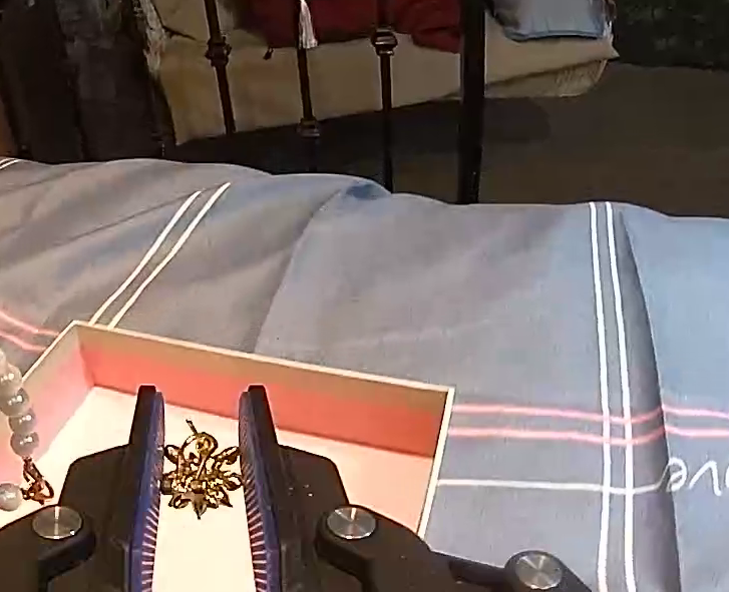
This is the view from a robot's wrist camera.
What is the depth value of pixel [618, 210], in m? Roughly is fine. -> Around 0.44m.
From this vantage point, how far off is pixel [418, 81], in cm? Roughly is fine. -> Around 123cm.
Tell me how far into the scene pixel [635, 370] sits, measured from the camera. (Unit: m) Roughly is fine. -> Around 0.33m.
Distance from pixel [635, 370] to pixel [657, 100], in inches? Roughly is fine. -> Around 73in.
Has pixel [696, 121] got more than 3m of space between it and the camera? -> No.
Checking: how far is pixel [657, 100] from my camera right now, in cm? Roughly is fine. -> Around 184cm.
